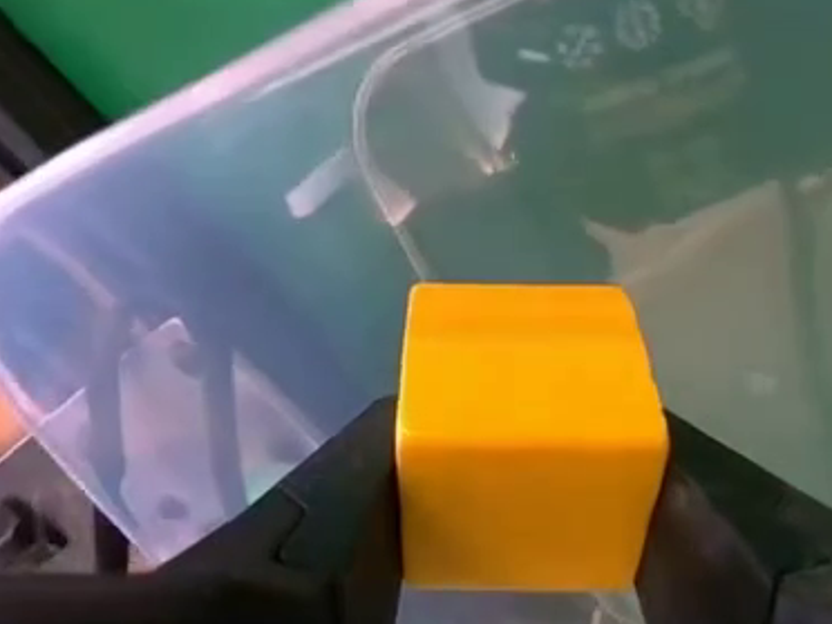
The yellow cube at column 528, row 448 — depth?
Depth: 3.2 inches.
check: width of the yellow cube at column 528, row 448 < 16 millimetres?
no
